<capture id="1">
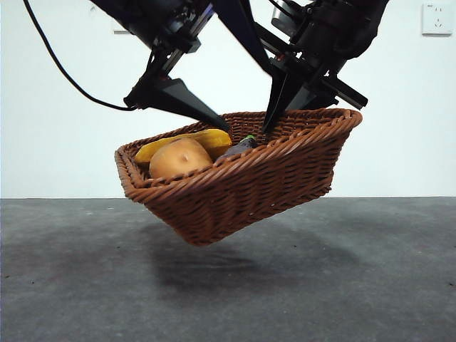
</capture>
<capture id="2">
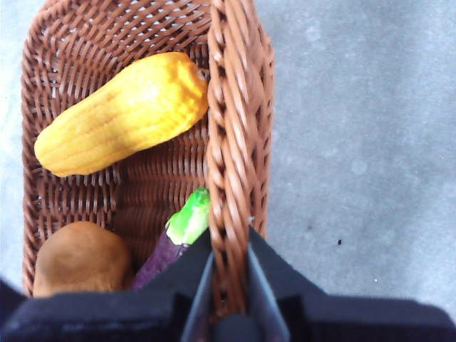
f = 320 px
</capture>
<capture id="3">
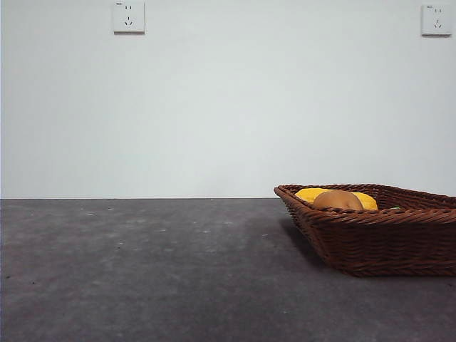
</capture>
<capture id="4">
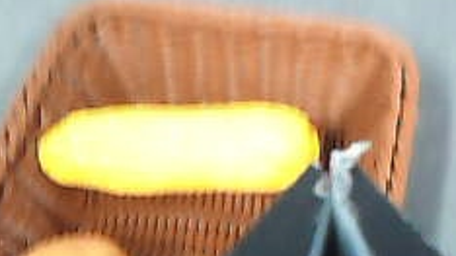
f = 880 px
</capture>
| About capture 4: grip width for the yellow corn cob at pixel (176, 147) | 1.7 inches |
